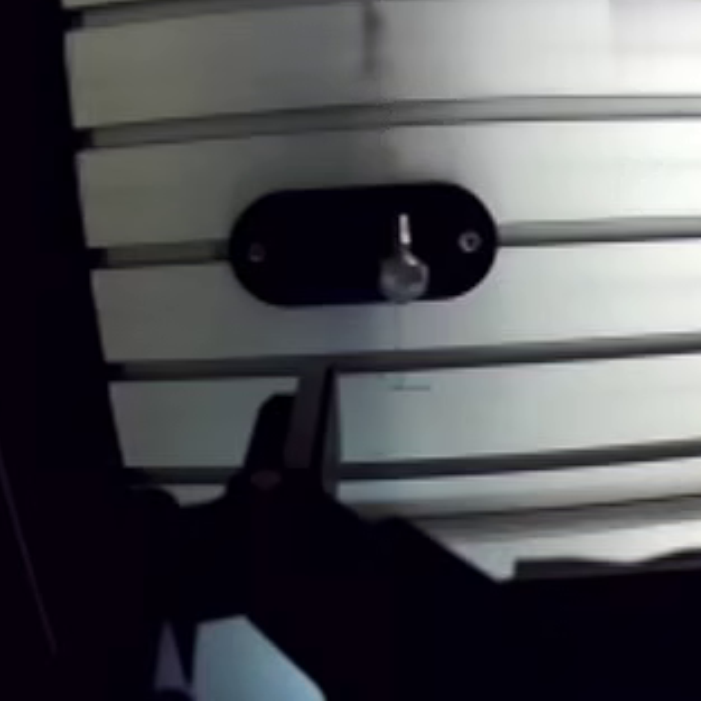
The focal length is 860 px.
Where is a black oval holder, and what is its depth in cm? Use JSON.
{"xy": [325, 245], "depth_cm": 32.6}
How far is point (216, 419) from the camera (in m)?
0.360
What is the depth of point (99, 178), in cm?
33.5
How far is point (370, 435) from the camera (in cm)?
36.2
